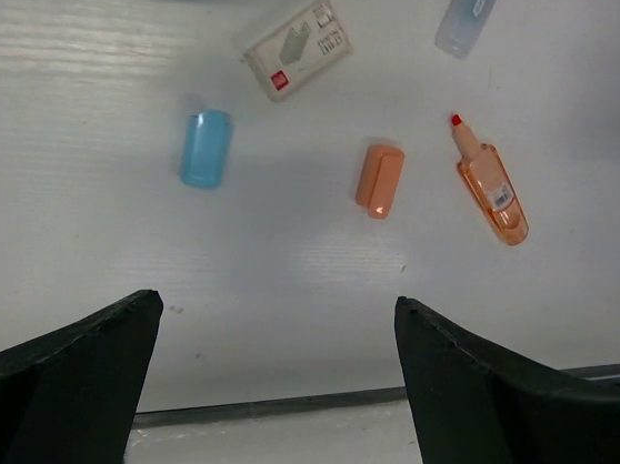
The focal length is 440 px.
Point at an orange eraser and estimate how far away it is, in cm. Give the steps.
Position in the image: (380, 180)
Opposite edges: (369, 214), (388, 145)
Size in the image = √((388 - 369)² + (214 - 145)²) = 72 px
Actual size ≈ 4.6 cm
Distance = focal length × actual size / size in the image = 440 × 4.6 / 72 = 28.1 cm
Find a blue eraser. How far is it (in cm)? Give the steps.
Position in the image: (205, 148)
Opposite edges: (200, 188), (212, 110)
Size in the image = √((212 - 200)² + (188 - 110)²) = 79 px
Actual size ≈ 4.4 cm
Distance = focal length × actual size / size in the image = 440 × 4.4 / 79 = 24.5 cm
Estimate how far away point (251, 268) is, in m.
0.293
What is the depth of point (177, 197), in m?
0.264
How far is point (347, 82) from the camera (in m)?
0.263
